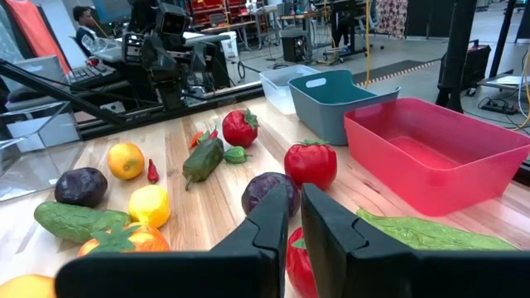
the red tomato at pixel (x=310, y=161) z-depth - 323 millimetres
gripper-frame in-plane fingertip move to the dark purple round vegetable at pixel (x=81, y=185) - Left: 273 millimetres; down: 122 millimetres
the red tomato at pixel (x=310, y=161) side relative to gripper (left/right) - Right
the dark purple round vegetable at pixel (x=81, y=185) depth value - 373 millimetres
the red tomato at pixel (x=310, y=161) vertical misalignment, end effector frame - Down: 70 millimetres
